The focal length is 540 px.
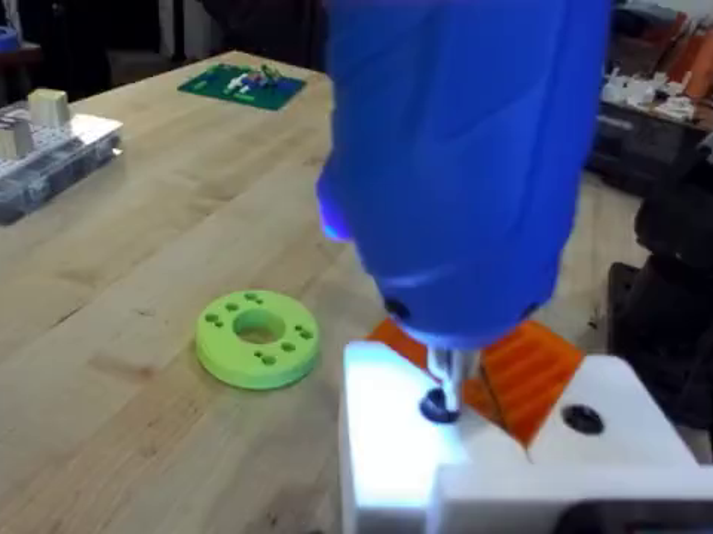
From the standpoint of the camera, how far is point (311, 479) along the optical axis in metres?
0.316

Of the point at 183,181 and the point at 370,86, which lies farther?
the point at 183,181

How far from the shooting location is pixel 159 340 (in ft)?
1.264

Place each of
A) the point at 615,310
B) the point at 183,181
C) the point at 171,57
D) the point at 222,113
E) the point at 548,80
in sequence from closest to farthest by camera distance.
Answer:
the point at 548,80
the point at 615,310
the point at 183,181
the point at 222,113
the point at 171,57

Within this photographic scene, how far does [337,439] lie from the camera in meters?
0.343

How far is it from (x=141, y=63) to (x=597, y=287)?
7.479 ft

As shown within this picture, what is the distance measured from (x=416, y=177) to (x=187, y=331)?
0.346m

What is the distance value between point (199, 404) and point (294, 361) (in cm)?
6.9

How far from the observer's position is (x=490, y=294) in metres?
0.094

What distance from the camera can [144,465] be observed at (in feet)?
0.995

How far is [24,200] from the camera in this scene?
18.75 inches

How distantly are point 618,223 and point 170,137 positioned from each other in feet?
1.858

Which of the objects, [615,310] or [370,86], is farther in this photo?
[615,310]

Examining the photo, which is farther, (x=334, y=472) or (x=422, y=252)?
(x=334, y=472)

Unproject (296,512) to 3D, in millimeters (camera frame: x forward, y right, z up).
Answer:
(298, -34, -137)

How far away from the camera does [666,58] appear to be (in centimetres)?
128.6

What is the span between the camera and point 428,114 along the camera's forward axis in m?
0.081

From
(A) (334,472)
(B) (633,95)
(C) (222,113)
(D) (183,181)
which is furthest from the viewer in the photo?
(B) (633,95)

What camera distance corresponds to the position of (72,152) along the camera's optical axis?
0.531m

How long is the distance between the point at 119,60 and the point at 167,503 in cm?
241.2

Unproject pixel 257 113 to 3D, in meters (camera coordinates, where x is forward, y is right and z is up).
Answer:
(0.794, -0.146, 0.227)

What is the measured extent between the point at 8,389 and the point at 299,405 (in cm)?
18.5

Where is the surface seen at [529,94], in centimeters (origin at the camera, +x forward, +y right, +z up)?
(7.9, 2.5, 2.5)
